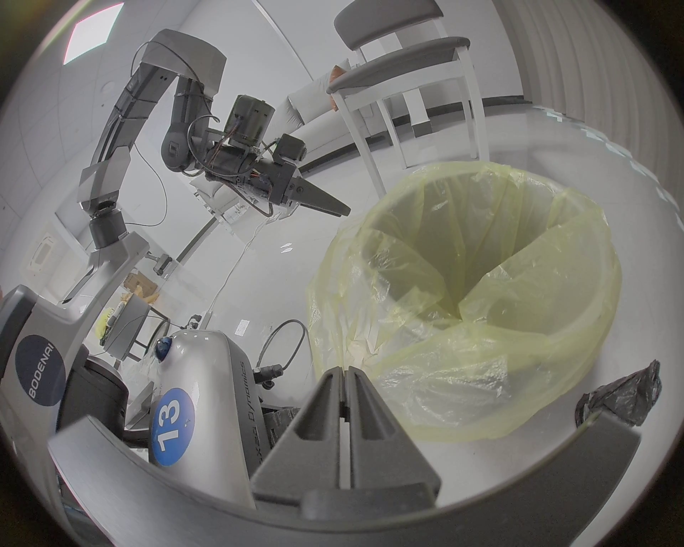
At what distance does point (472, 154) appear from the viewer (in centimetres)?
59.5

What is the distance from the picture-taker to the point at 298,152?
8.43 inches

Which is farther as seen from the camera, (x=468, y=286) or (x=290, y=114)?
(x=290, y=114)

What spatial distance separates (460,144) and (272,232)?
1.184m

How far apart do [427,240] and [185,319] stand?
4.559ft

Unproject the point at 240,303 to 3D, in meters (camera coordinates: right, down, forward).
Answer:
(-0.426, 0.123, 0.719)

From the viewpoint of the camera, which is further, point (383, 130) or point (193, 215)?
point (193, 215)

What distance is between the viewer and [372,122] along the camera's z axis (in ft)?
3.416

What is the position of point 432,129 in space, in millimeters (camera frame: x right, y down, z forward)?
(692, -1091, 1071)

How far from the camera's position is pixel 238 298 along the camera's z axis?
29.58 inches

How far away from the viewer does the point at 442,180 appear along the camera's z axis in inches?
7.15

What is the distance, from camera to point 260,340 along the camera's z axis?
0.525 meters

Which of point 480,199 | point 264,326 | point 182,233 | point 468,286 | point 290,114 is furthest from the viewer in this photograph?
point 182,233

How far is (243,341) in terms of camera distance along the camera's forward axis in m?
0.556

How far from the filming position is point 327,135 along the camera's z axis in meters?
1.176

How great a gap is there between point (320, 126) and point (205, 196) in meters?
1.958

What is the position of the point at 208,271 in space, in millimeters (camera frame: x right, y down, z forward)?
(-1055, -21, 1280)

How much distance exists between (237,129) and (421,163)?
0.877 metres

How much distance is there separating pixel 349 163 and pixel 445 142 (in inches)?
27.78

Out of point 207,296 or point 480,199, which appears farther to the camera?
point 207,296

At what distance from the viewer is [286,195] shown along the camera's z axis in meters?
0.193

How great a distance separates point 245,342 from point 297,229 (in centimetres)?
58.5

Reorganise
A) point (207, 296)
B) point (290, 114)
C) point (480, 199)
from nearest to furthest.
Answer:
point (480, 199)
point (207, 296)
point (290, 114)
